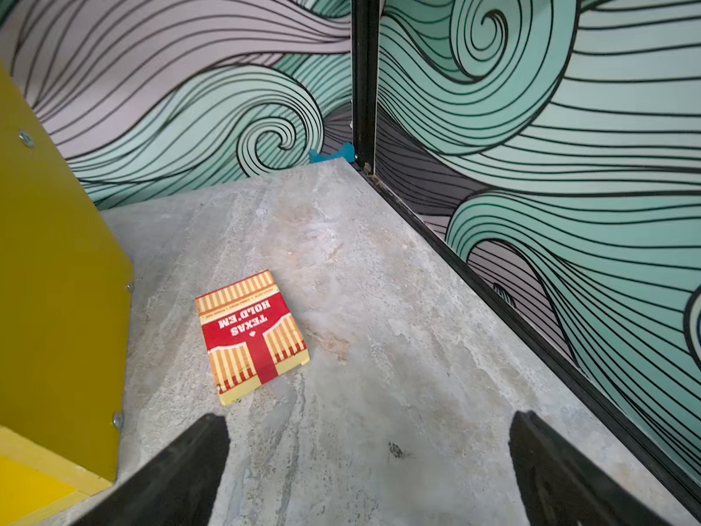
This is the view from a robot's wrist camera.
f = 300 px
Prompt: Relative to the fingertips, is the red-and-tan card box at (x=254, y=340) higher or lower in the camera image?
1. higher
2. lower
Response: 1.

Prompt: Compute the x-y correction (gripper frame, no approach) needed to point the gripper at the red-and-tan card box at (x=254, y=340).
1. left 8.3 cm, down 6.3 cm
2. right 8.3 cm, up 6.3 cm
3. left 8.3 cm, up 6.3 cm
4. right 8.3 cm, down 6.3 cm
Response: 1.

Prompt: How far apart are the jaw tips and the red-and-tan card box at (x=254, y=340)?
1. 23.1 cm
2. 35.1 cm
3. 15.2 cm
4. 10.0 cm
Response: 3.

